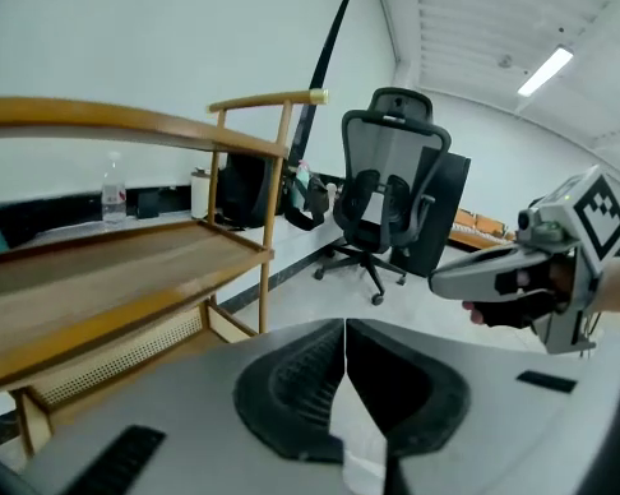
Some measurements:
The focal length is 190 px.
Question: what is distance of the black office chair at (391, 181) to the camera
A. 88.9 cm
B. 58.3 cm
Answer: A. 88.9 cm

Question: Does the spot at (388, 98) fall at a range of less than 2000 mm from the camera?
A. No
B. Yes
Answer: B. Yes

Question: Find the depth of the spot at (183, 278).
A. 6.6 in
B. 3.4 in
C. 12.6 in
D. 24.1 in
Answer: C. 12.6 in

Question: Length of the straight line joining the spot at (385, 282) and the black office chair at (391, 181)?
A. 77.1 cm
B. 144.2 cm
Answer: A. 77.1 cm

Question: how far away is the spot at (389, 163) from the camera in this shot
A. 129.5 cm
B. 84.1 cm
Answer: B. 84.1 cm

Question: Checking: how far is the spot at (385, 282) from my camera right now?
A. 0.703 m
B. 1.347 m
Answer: B. 1.347 m

